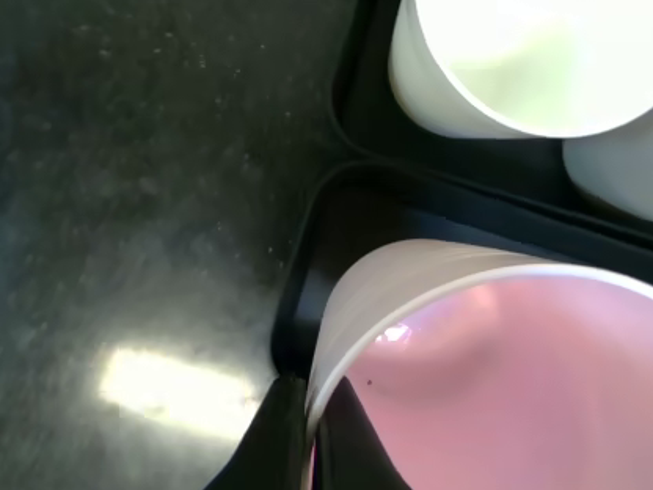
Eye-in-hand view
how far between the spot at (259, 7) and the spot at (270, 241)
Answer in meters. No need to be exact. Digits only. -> 0.10
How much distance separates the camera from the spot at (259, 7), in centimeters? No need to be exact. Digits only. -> 21
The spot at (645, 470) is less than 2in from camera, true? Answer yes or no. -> No
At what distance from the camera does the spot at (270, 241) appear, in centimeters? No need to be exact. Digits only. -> 21
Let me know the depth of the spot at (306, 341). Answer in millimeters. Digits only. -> 213
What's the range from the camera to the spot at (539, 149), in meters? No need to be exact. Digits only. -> 0.22
